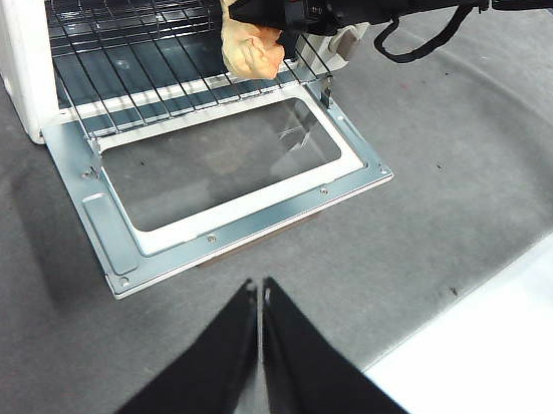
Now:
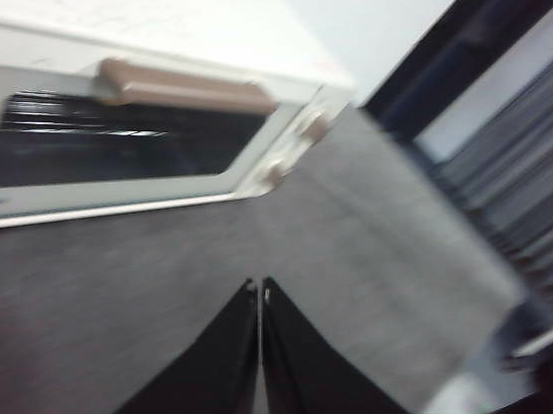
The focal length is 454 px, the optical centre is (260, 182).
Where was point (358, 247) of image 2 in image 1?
[463, 102]
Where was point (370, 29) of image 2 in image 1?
out of view
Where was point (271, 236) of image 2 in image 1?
[359, 104]
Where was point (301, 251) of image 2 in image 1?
[393, 114]
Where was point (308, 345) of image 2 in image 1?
on the gripper
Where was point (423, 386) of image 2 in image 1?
[532, 230]
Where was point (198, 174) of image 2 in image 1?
hidden
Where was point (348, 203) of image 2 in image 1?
[453, 58]
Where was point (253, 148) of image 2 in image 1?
hidden
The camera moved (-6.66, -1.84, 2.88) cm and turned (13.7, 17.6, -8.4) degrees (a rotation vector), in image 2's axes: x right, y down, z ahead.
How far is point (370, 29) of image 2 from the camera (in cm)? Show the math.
In image 1: out of view, so can't triangulate
Depth ≈ 139.5 cm
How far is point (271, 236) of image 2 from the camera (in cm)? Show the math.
In image 1: (359, 104)
Lens distortion: small
With the camera's turn undone = (359, 104) rotated by (-13.7, -17.6, 8.4) degrees = (220, 219)
Shift in x = 220 − 271 = -51 px
Pixels from centre = 220 − 260 = -40 px
Depth = (focal length × move right − pixels from centre × move ahead) / shift = (454 × (-6.66) − (-40) × 2.88) / (-51) = (-3023.64 − (-115.2)) / (-51) = -2908.44 / (-51) = 57.0 cm
